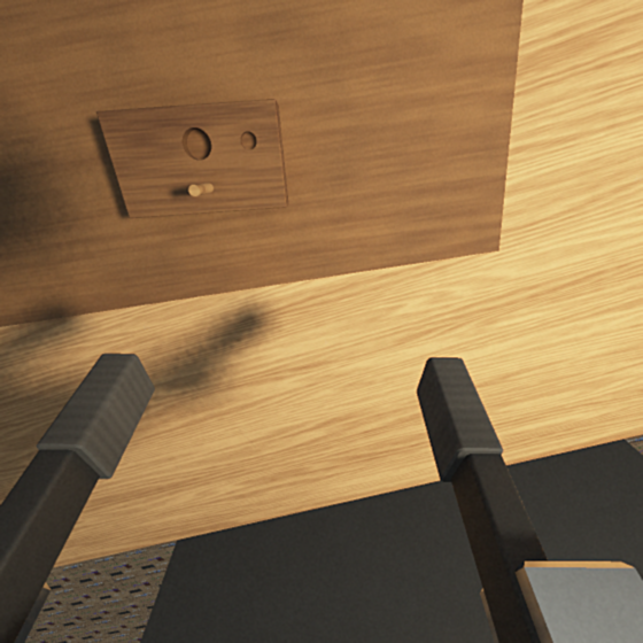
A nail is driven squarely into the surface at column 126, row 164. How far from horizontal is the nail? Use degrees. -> 90
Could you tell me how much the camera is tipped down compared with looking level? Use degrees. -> 64
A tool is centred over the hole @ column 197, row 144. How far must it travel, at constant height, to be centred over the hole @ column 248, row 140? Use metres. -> 0.022
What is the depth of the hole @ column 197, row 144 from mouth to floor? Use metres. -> 0.006
